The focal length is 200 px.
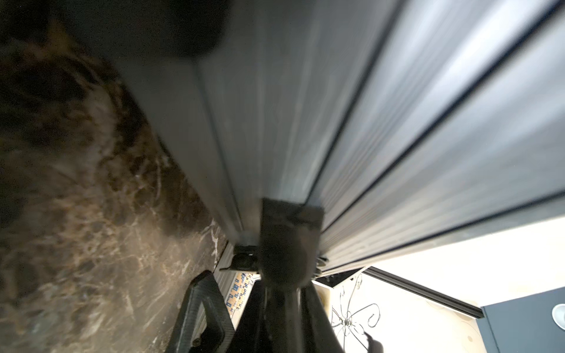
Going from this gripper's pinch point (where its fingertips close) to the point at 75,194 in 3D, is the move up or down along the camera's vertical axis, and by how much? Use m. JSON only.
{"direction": "up", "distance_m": 0.044}

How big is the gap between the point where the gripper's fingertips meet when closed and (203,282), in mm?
56

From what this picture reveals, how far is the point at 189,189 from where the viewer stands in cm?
15.2

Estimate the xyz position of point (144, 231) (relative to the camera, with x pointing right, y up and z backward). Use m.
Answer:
(-0.080, -0.030, -0.116)

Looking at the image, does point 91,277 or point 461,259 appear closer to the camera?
point 91,277

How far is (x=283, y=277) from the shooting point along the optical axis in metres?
0.068

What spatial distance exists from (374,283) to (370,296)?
0.179 feet

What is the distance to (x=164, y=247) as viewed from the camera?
14.2 cm

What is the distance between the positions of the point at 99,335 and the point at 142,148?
0.324 feet

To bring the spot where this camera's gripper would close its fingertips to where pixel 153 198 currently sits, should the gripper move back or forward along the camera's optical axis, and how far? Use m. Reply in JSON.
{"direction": "forward", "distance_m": 0.020}

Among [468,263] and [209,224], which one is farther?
[468,263]

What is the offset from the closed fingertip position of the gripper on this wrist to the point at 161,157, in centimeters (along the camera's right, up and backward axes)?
(-6.7, 6.0, -1.7)

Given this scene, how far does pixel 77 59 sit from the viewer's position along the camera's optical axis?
6.2 centimetres

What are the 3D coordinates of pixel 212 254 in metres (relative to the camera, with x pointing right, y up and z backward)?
(-0.089, -0.096, -0.259)

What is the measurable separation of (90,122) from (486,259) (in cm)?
91.1

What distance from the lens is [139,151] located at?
96 mm

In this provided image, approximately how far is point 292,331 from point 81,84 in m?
0.101

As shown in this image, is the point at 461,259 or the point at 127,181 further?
the point at 461,259

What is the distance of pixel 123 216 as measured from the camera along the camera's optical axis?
0.099m

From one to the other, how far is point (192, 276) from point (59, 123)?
7.48 inches

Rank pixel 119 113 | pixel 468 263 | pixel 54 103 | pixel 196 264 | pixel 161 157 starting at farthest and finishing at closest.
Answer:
pixel 468 263 → pixel 196 264 → pixel 161 157 → pixel 119 113 → pixel 54 103

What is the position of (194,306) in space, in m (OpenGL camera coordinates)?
(-0.051, -0.072, -0.117)

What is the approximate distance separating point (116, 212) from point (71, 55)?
6.2 cm

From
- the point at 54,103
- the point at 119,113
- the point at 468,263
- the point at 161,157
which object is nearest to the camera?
the point at 54,103

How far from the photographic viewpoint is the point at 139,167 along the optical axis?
0.099 metres

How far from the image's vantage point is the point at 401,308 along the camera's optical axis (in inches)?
29.26

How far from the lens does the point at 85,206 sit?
7.8 centimetres
